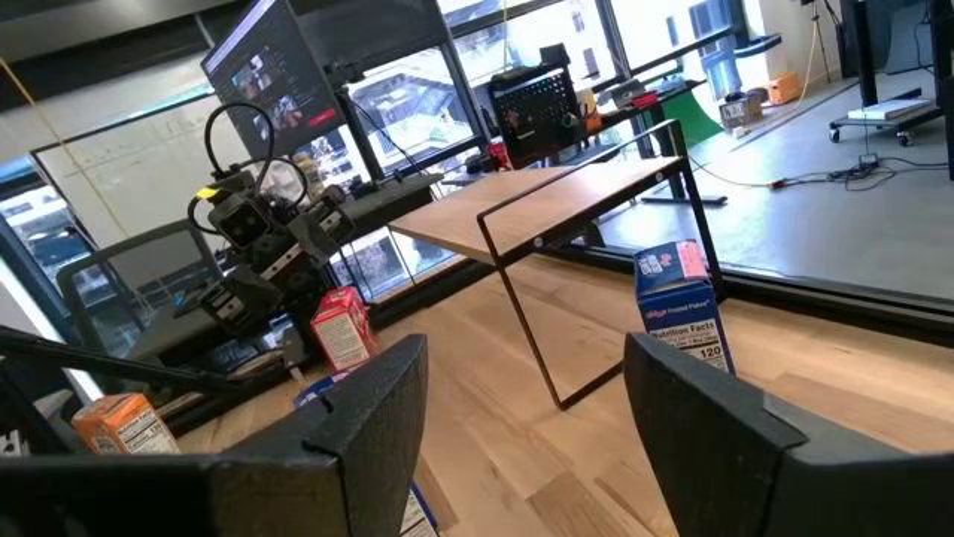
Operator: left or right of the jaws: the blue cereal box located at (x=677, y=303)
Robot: Right for the blue cereal box located at (x=677, y=303).
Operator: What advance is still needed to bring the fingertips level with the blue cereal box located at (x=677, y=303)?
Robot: About 6.0 in.
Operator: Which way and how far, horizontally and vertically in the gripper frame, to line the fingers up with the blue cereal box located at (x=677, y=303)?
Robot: Move 3.8 in right and 2.3 in down.
